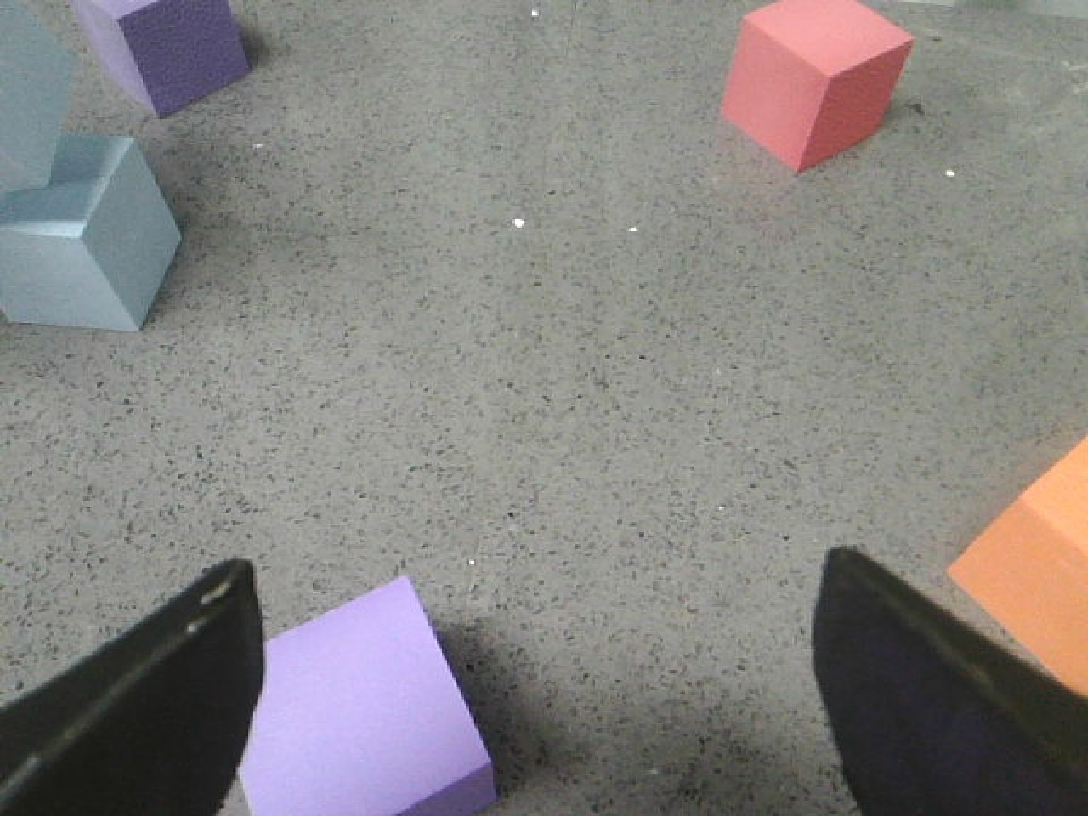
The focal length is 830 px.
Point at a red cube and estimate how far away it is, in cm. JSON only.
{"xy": [818, 63], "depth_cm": 40.9}
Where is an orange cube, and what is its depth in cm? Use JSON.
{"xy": [1025, 568], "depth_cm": 28.7}
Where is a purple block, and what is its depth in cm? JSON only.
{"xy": [364, 730], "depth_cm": 22.9}
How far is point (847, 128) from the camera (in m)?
0.447
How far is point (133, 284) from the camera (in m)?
0.371
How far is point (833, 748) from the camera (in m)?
0.286
